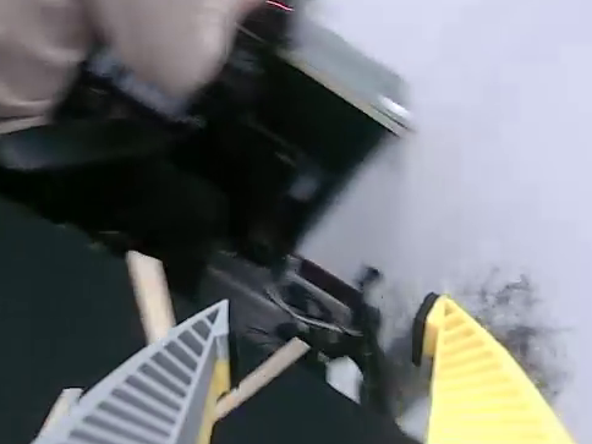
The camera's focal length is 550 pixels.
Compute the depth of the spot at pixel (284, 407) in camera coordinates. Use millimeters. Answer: It's 494 mm away.
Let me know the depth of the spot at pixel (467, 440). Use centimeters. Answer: Its depth is about 8.8 cm.
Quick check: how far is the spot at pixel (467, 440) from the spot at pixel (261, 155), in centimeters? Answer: They're about 166.4 cm apart.
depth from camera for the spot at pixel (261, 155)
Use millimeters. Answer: Its depth is about 1728 mm.
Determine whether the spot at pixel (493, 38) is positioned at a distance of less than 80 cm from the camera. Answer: no
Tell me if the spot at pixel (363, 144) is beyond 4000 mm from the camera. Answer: no
